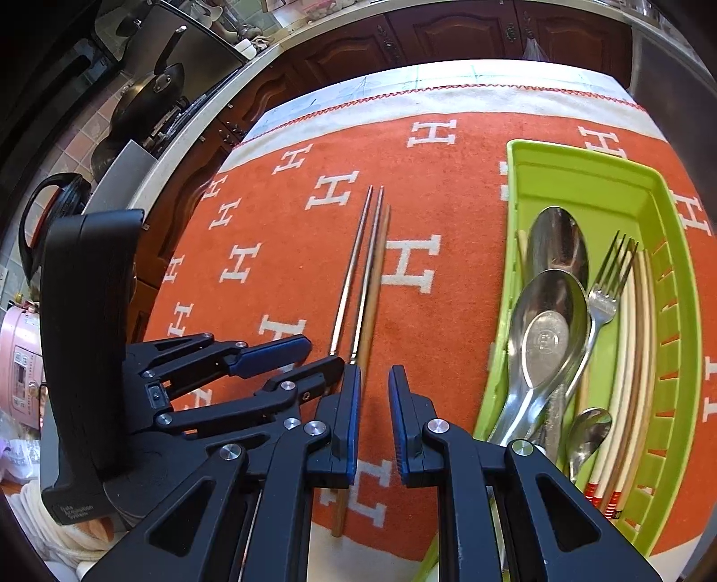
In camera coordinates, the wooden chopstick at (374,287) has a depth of 187 mm.
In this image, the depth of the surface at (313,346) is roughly 191 mm.
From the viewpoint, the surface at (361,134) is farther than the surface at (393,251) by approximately 71 mm.
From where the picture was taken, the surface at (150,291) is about 400 mm away.
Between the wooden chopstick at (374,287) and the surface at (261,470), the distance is 141 mm.
